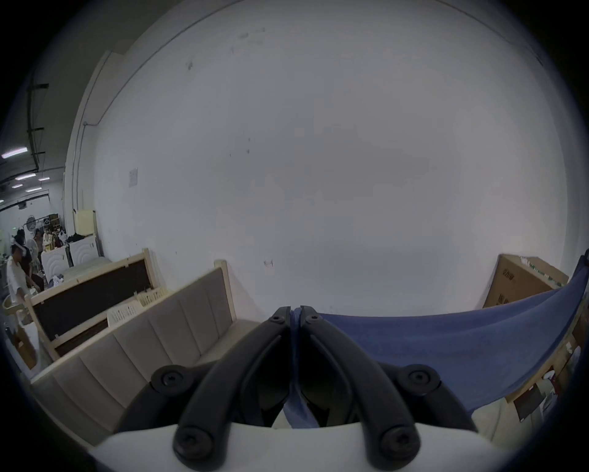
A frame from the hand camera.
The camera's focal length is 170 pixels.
Prompt: Looking at this photo, what's the depth of the surface at (275, 157), in millimeters?
Response: 710

Prompt: the surface at (169, 117) further than 1900 mm from cam
True or false?
Response: false

Prompt: Quick sanity check: the surface at (293, 272) more than 600 mm out from the camera? True or false?
Response: true

Prompt: Is the surface at (151, 177) in front of the surface at (357, 116), as seen from the camera? True or false?
Response: false

Prompt: How far is the surface at (312, 83) from where the picture was taken, in millimeters?
Response: 585

